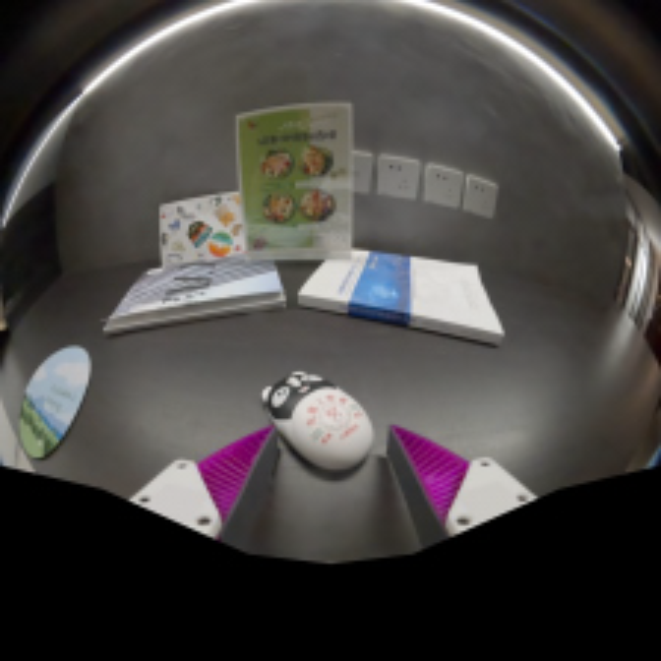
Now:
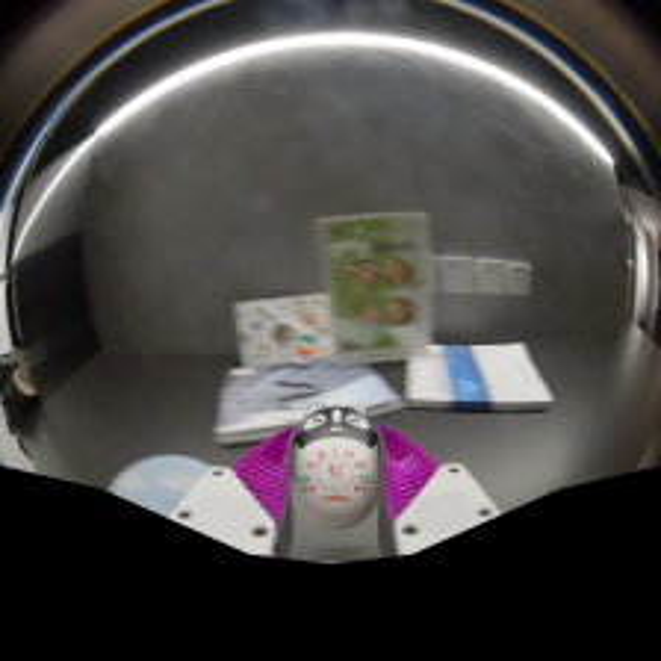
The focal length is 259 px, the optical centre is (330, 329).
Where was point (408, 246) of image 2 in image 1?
[328, 135]
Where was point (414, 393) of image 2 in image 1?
[308, 291]
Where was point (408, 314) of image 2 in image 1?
[326, 209]
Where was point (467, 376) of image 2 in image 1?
[386, 282]
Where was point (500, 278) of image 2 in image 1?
[454, 191]
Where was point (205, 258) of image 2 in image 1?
[142, 168]
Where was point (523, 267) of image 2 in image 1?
[487, 184]
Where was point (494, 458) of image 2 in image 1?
[389, 386]
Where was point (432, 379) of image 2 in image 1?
[338, 279]
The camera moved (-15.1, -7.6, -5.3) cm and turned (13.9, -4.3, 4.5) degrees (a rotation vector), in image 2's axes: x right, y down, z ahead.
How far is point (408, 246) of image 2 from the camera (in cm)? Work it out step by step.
In image 1: (328, 135)
Lens distortion: too large to triangulate
Depth by eye ~ 47.5 cm
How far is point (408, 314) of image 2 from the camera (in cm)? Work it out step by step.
In image 1: (326, 209)
Lens distortion: too large to triangulate
Depth by eye ~ 52.6 cm
